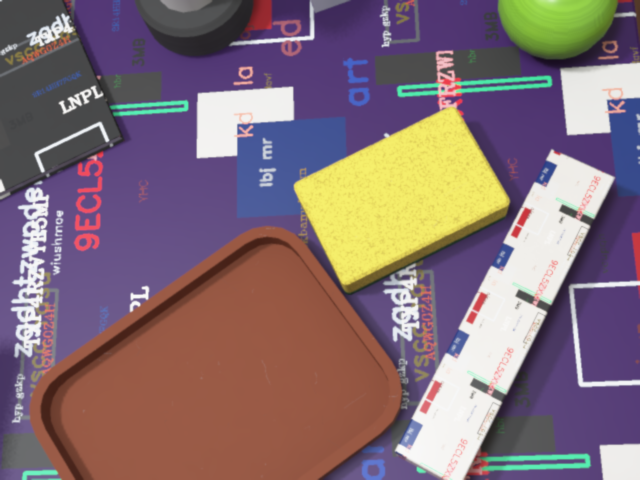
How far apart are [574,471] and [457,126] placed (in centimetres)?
21.6

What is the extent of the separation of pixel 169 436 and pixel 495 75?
31.1 centimetres

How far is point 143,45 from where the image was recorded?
65.8 cm

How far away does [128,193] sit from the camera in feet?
2.061

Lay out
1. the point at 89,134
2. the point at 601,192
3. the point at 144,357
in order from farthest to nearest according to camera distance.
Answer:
the point at 89,134
the point at 144,357
the point at 601,192

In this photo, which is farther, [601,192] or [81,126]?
[81,126]

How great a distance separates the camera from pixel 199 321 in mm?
595

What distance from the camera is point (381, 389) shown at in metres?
0.571

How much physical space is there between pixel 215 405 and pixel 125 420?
0.186ft

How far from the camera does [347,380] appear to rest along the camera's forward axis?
1.887ft

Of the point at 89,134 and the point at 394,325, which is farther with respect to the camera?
the point at 89,134

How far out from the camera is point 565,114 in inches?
24.04

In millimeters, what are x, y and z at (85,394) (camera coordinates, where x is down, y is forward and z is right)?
(96, 590, -146)

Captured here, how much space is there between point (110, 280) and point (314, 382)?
0.490 ft

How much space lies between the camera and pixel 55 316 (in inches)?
24.01

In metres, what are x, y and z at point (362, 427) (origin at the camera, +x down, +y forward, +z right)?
(0.112, 0.566, 0.025)

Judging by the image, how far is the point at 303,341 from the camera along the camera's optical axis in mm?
585

